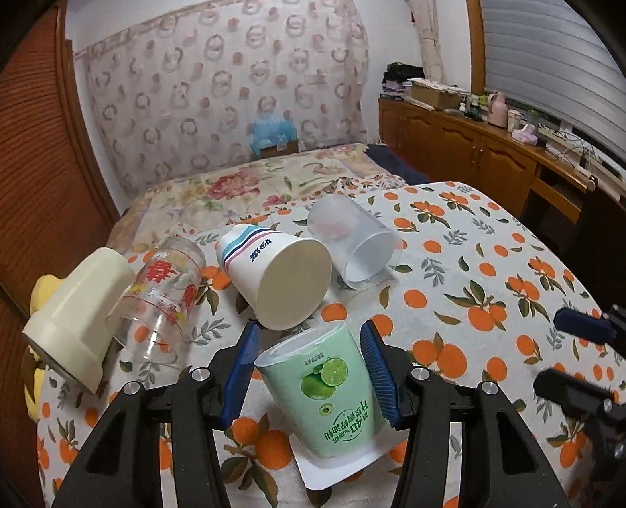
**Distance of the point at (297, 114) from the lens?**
180.7 cm

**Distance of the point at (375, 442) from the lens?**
8.2 cm

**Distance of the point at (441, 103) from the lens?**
127.1 cm

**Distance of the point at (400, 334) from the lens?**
17.4 cm

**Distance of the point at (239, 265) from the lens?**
17.2 cm

